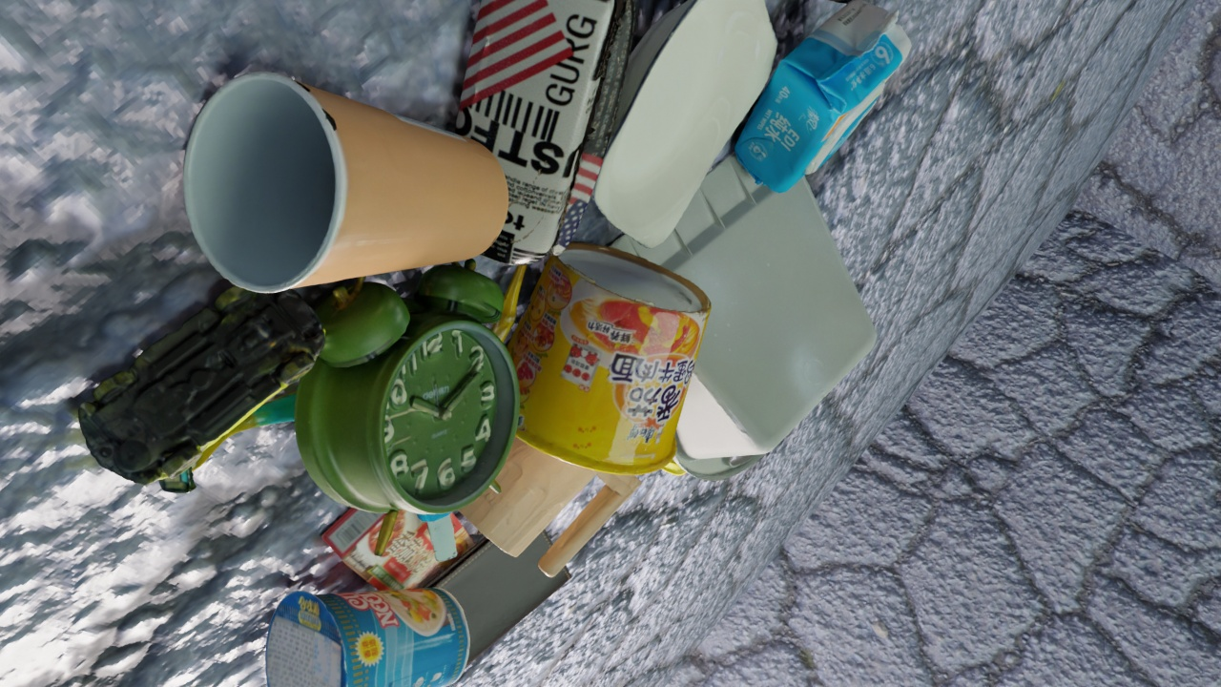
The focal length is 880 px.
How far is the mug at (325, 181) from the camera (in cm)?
36.6
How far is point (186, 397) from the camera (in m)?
0.362
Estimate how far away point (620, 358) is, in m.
0.519
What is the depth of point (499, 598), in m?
0.692
